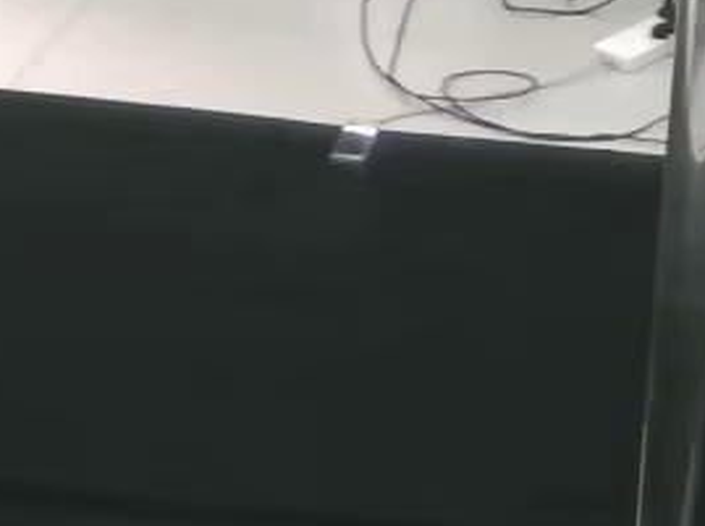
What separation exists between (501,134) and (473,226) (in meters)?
1.745

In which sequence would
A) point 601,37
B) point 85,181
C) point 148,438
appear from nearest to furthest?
point 148,438 < point 85,181 < point 601,37

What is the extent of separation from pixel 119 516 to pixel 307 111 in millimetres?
2010

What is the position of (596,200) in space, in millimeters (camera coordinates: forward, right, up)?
(832, 127, 33)

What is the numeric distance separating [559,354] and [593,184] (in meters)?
0.161

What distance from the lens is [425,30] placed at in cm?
287.1

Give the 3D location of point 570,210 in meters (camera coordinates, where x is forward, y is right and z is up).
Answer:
(0.822, 0.112, 0.028)

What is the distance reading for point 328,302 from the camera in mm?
751

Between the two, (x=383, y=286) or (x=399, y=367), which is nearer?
(x=399, y=367)

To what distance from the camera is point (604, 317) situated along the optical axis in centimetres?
73.7

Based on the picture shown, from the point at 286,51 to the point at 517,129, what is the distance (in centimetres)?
46.5

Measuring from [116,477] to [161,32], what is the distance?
7.446 ft

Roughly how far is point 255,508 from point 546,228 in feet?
0.826

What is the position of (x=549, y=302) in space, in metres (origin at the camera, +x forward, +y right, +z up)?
(0.749, 0.092, -0.018)

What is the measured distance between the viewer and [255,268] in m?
0.779

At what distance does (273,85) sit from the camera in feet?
8.787

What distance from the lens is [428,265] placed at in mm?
779

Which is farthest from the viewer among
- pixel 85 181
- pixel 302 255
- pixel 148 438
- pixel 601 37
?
pixel 601 37

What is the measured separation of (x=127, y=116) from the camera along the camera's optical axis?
0.917m

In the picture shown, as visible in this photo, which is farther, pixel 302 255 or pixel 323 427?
pixel 302 255

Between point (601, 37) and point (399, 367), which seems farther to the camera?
point (601, 37)

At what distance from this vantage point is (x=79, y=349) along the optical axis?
2.368 feet

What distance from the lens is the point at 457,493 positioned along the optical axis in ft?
2.075
